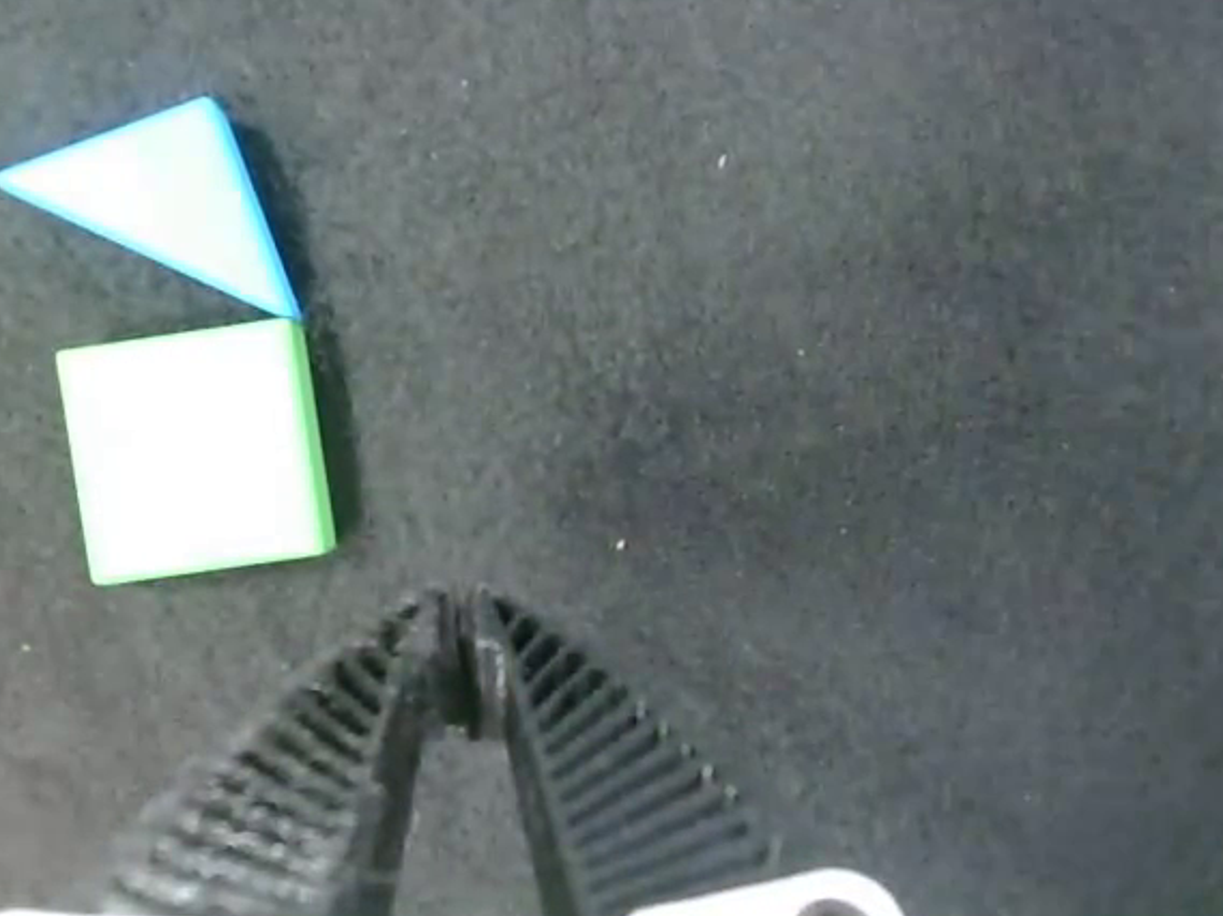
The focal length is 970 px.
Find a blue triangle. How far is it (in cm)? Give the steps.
Pixel: (155, 183)
Edge pixels: (143, 254), (214, 100)
Apparent size = sqrt((214 - 143)^2 + (254 - 100)^2) = 170 px
Real size: about 2.4 cm
Depth = focal length * real size / apparent size = 970 * 2.4 / 170 = 13.7 cm
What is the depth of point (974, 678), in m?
0.148
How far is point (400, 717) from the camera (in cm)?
10.7
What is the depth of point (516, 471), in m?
0.150
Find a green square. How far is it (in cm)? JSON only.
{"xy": [192, 448], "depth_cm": 14.3}
